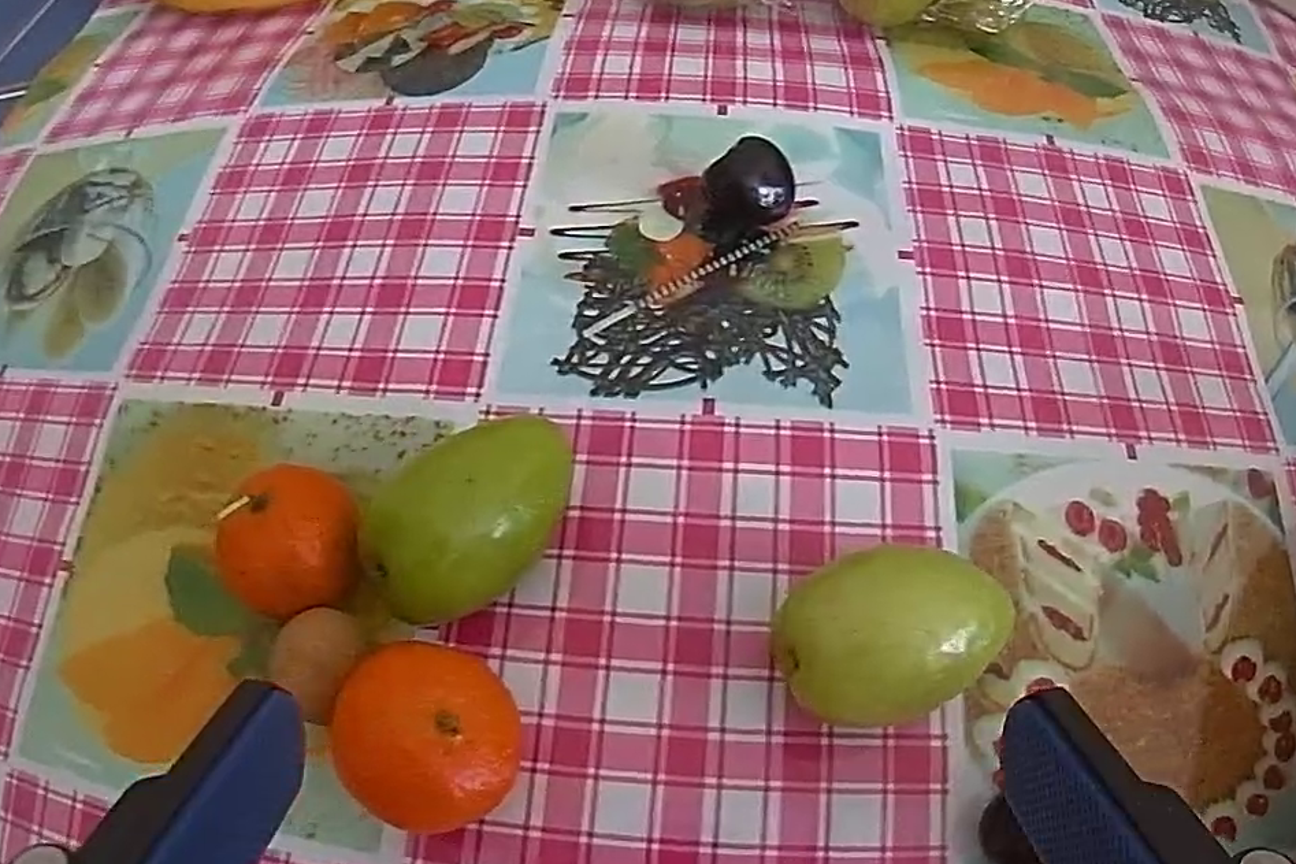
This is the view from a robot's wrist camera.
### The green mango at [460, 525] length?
5.1cm

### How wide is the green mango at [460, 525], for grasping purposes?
3.6cm

